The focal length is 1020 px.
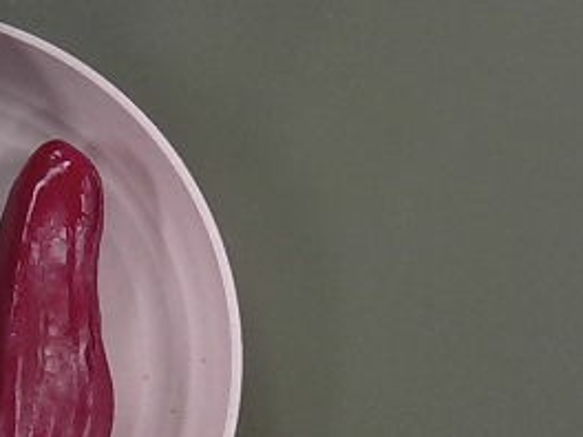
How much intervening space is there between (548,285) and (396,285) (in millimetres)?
47

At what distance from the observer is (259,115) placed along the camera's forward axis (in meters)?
0.322

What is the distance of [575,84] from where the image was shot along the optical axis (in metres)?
0.335

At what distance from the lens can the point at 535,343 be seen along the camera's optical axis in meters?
0.319

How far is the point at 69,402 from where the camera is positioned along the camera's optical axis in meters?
0.266

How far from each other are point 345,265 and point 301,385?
3.9 cm

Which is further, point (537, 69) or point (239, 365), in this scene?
point (537, 69)

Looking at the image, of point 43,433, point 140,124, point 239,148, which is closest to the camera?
point 43,433

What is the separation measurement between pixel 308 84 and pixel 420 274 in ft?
0.225

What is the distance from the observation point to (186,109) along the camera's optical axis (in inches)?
12.58

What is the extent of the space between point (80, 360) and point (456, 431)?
117mm

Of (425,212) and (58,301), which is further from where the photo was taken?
(425,212)

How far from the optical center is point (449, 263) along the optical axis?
1.051 feet

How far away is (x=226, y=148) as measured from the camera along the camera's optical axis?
0.319 meters

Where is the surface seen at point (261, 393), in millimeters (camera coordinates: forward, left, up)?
(306, 9, -53)

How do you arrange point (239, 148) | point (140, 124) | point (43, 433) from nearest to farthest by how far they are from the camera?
1. point (43, 433)
2. point (140, 124)
3. point (239, 148)

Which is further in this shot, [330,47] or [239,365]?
[330,47]

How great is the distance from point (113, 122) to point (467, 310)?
0.121m

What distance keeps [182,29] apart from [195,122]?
0.098 ft

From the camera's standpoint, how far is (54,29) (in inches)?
12.57

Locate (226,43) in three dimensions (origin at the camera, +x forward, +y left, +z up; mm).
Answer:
(325, 21, 55)

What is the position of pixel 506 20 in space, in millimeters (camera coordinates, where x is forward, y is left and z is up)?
(337, -67, 62)

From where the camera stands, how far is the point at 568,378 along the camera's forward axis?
31.8 cm
